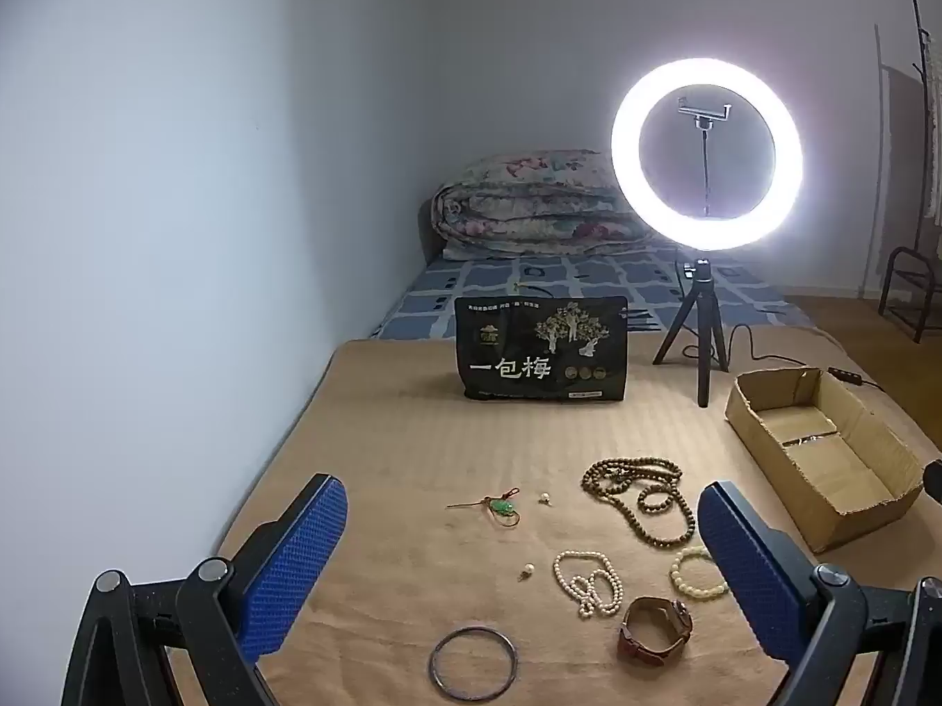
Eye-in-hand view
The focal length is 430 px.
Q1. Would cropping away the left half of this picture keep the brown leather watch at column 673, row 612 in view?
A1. yes

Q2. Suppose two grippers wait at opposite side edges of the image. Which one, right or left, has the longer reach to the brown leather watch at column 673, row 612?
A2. left

